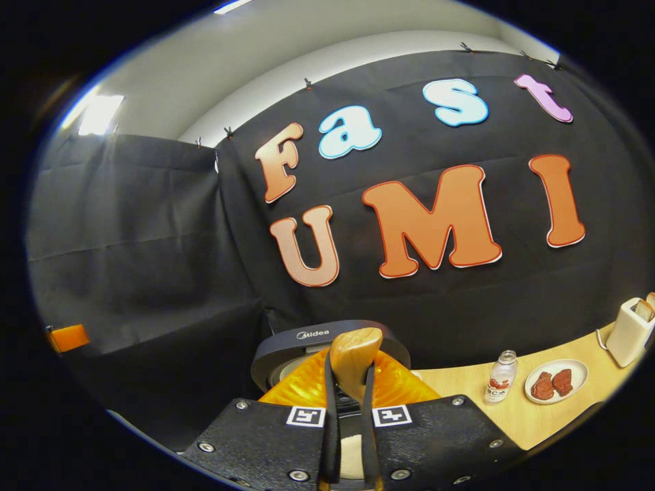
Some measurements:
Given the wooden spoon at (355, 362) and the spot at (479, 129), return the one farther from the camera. The spot at (479, 129).
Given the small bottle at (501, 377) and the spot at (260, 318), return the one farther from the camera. The spot at (260, 318).
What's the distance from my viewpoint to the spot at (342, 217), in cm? 70 cm.
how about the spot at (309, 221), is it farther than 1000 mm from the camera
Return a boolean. False
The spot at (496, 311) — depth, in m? 0.48 m.
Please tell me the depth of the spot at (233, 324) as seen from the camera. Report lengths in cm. 81 cm.
